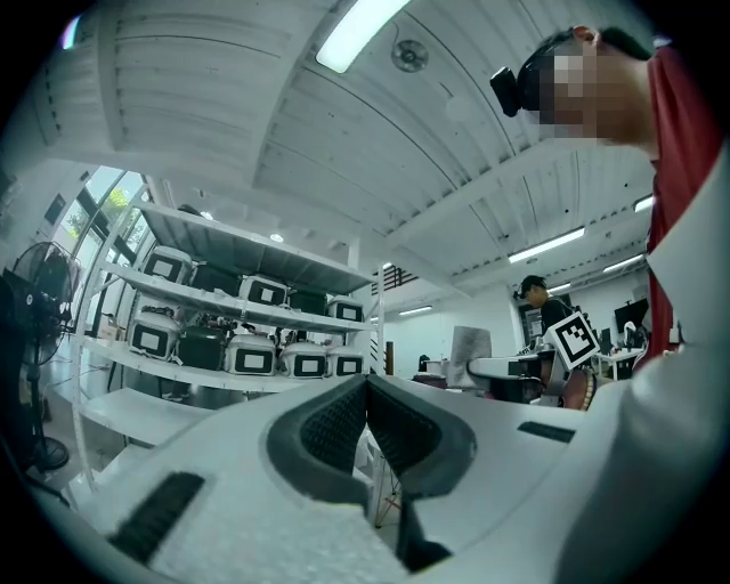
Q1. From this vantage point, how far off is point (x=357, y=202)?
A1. I'd estimate 2.00m.

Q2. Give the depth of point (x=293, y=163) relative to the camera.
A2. Maybe 1.46m.

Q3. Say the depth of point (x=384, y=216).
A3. About 2.21m from the camera.

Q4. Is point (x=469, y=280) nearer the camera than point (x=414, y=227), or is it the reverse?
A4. The nearer one is point (x=414, y=227).

